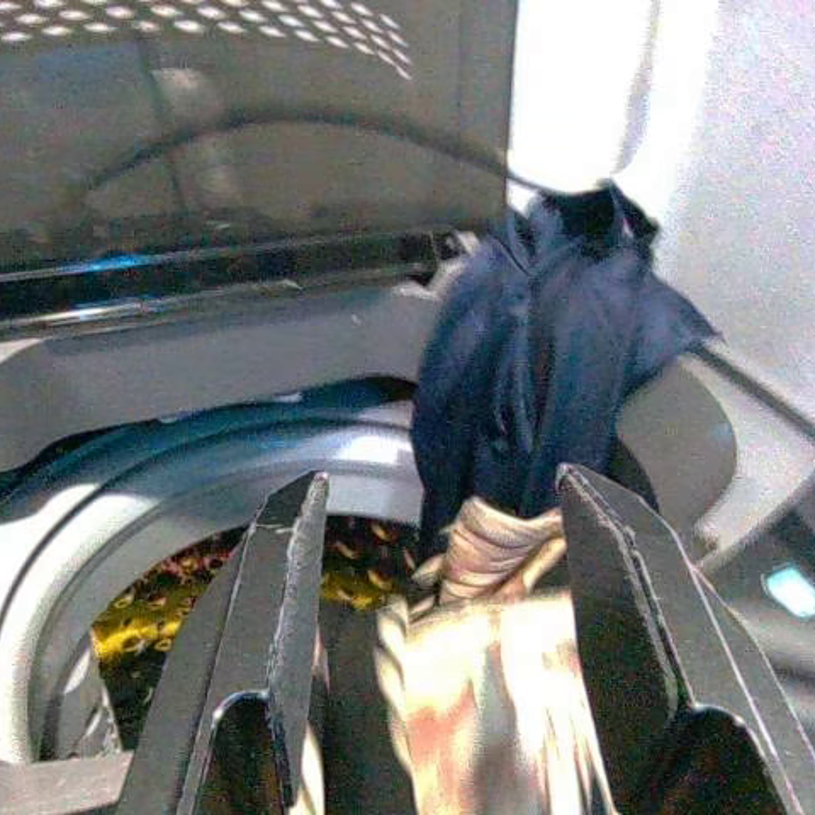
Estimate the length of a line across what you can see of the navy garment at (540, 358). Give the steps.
True size ≈ 24.4 cm
Edge pixels: (423, 506), (649, 223)
Apparent size = √((649 - 423)² + (506 - 223)²) = 362 px
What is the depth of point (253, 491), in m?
0.559
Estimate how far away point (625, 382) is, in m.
0.388
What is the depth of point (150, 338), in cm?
41.7
